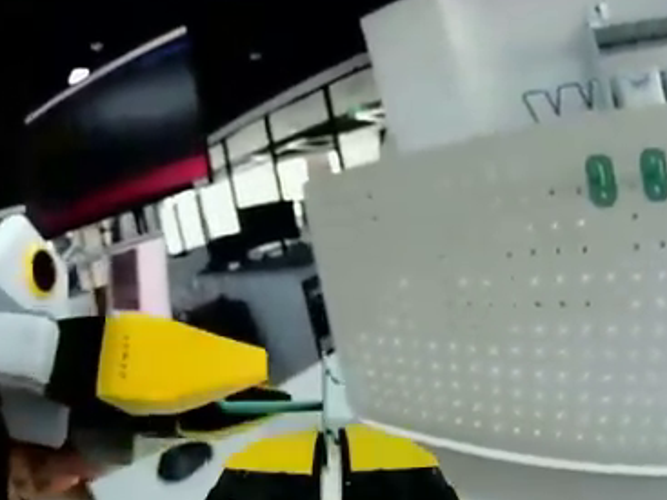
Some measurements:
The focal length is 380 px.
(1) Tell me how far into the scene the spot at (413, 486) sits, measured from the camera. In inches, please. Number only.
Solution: 2.8
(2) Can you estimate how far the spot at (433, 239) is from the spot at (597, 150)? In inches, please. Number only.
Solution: 7.7
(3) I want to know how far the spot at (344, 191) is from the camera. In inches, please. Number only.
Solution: 18.5
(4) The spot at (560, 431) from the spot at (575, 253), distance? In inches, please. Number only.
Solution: 7.9
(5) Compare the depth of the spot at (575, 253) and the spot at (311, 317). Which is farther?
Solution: spot at (311, 317)
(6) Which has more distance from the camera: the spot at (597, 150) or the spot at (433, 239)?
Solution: spot at (433, 239)
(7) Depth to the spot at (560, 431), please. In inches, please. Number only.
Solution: 13.2
